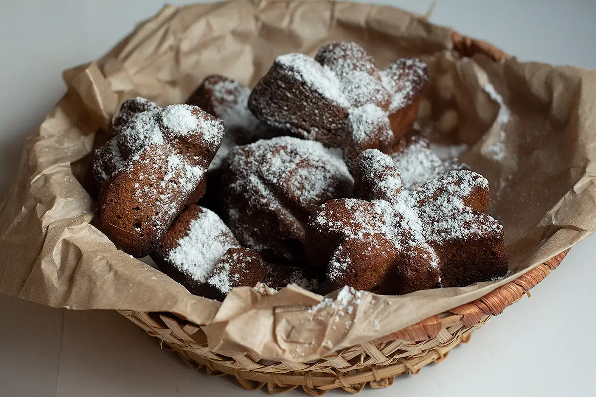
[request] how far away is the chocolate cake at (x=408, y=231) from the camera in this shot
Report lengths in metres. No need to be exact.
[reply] Somewhere near 0.38 m.
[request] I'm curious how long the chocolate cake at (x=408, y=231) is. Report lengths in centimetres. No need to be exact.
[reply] Approximately 8 cm.
